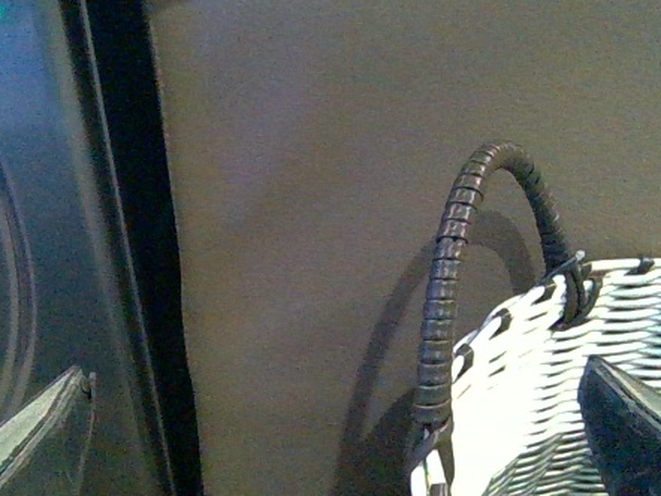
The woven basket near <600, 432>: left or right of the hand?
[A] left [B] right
[B]

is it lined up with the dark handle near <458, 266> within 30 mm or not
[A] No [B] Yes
[A]

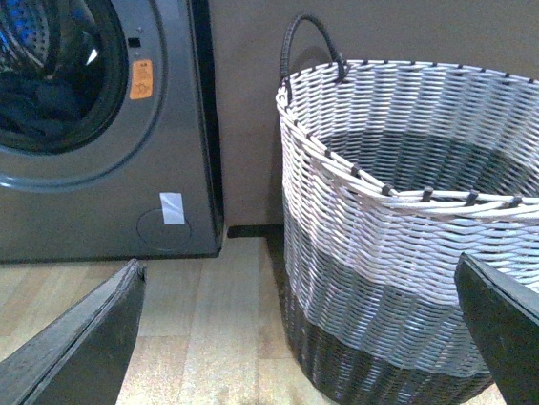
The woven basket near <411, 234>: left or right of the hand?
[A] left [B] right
[B]

